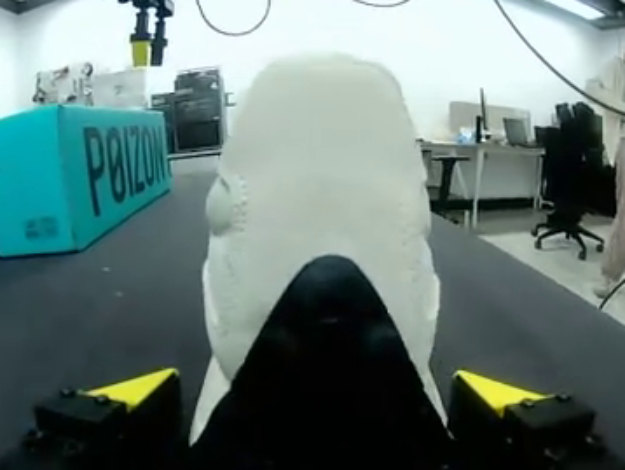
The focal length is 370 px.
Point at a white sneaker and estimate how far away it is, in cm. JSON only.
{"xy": [322, 156], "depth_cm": 8.1}
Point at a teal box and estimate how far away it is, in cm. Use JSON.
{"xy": [42, 179], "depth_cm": 30.0}
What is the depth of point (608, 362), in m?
0.138
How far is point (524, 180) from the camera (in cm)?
335.8
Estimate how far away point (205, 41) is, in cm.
266.9
